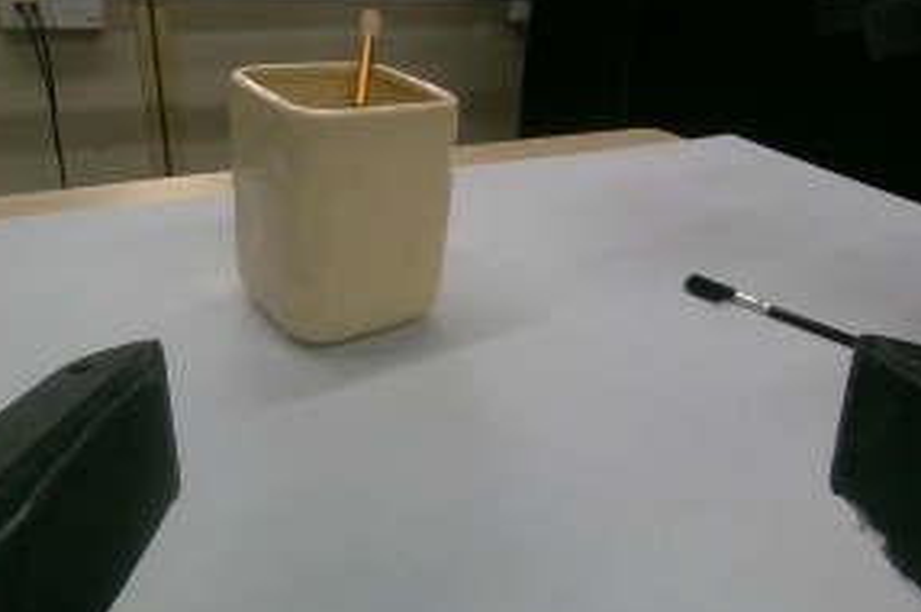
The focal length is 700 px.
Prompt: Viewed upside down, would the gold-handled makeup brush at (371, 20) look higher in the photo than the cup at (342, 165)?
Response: no

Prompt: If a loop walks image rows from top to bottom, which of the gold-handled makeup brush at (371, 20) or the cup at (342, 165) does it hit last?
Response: the cup

